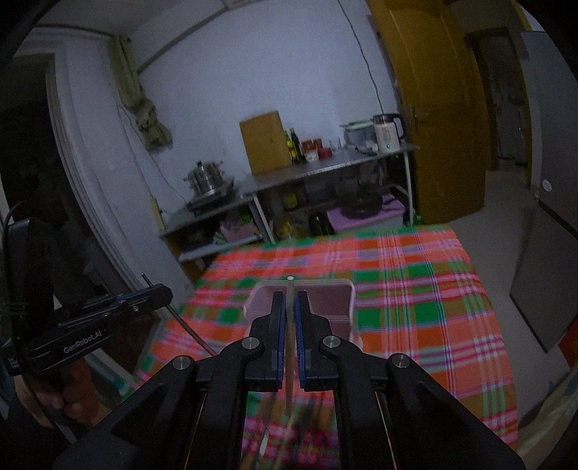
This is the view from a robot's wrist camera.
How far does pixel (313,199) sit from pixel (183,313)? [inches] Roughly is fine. about 52 inches
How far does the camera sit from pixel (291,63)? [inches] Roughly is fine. about 49 inches
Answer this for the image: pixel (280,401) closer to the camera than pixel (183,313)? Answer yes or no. yes
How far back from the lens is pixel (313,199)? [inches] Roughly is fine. about 66 inches
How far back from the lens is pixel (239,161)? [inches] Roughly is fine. about 65 inches
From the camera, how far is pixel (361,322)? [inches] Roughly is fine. about 15 inches
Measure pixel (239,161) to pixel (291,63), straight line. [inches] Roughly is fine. about 35 inches
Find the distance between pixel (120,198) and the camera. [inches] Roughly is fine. about 42 inches
